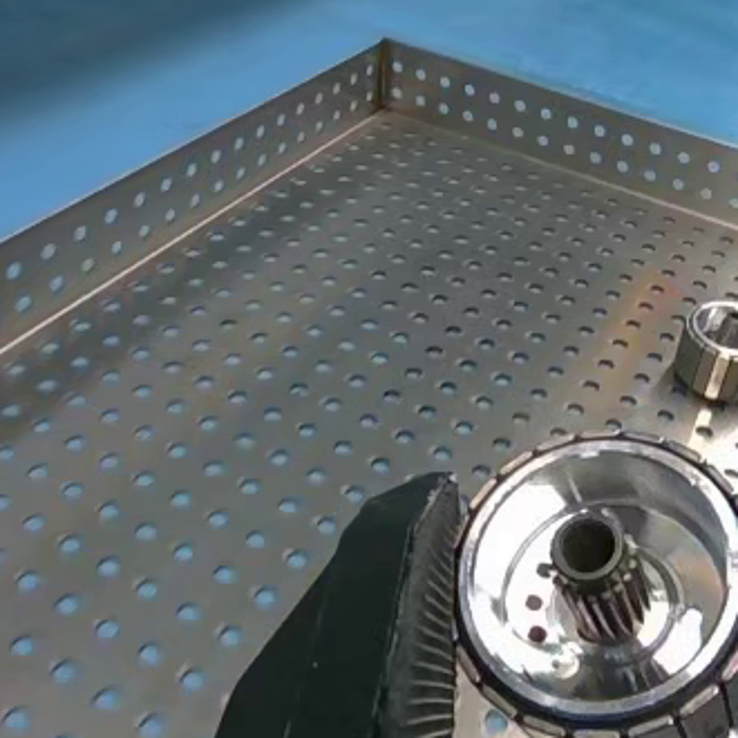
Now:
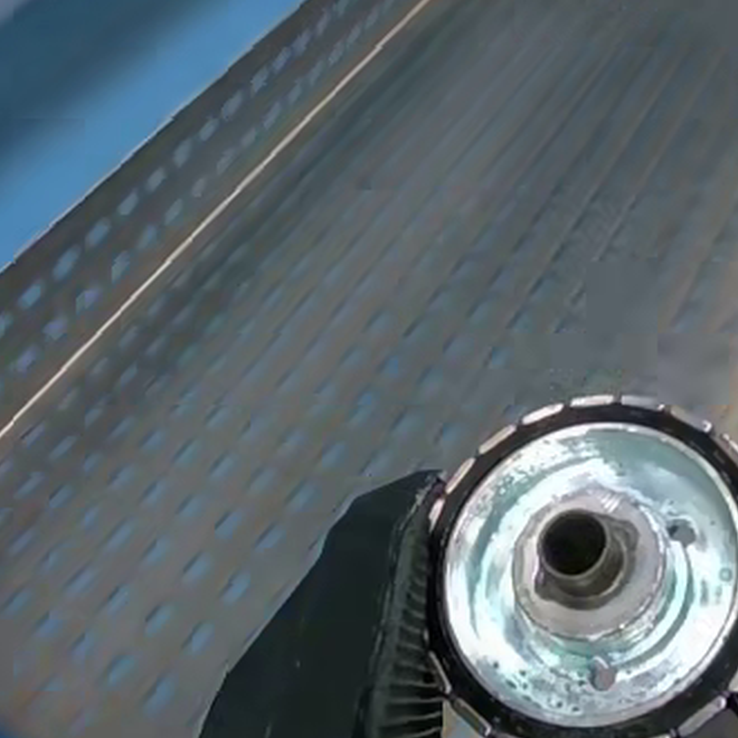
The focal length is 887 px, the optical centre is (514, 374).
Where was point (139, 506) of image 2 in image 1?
out of view
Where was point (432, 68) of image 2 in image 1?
[328, 218]
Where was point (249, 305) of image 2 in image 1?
[111, 396]
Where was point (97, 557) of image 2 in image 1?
out of view
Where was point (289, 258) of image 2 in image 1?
[159, 361]
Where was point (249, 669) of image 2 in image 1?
on the gripper
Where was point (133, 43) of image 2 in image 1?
[33, 95]
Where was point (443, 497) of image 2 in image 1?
on the gripper
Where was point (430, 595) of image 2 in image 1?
on the gripper
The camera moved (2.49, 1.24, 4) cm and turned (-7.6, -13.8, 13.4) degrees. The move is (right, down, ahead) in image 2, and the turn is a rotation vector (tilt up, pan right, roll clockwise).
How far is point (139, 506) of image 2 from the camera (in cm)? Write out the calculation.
In image 1: out of view, so can't triangulate
Depth by eye ~ 25.2 cm
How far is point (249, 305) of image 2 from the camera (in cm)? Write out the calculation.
In image 1: (111, 396)
Lens distortion: small
Without the rotation = (111, 396) rotated by (7.6, 13.8, -13.4) degrees = (347, 344)
Parallax in x = 347 - 249 = 98 px
Pixels from centre = 347 - 514 = -167 px
Depth = (focal length * move right - pixels from centre * move ahead) / parallax = (887 * 2.49 - (-167) * 4) / 98 = (2208.63 - (-668)) / 98 = 2876.63 / 98 = 29.4 cm
